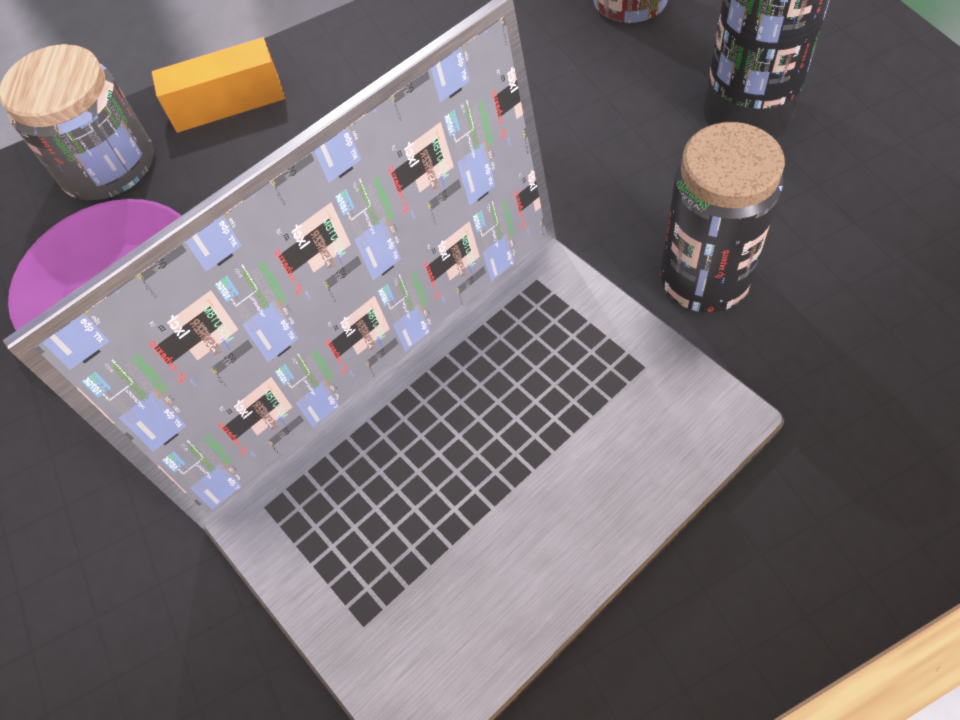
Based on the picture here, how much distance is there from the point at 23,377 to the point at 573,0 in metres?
0.60

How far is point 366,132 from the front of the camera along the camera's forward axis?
19.24 inches

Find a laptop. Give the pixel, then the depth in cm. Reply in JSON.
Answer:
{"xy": [405, 391], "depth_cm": 61.5}

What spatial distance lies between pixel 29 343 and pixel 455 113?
276 mm

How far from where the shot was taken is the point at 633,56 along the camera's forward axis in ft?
2.56

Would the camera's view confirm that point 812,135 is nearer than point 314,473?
No

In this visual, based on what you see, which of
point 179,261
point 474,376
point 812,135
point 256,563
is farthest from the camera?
point 812,135

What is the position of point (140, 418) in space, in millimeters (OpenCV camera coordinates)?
(-198, 34, 491)

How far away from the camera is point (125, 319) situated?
449 millimetres

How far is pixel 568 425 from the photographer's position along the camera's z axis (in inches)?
23.20

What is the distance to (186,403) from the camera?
50.8 centimetres

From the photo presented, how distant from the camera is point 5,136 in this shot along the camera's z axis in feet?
5.83

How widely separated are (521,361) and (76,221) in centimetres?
40.5

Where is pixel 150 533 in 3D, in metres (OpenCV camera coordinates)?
(-0.231, 0.122, 0.593)

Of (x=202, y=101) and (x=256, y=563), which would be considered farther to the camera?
(x=202, y=101)

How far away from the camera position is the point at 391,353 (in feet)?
2.01

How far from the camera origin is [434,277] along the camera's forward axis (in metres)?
0.60

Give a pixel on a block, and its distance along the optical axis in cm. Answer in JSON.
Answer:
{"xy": [218, 85], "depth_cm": 76.1}

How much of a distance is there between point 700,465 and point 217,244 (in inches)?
13.30
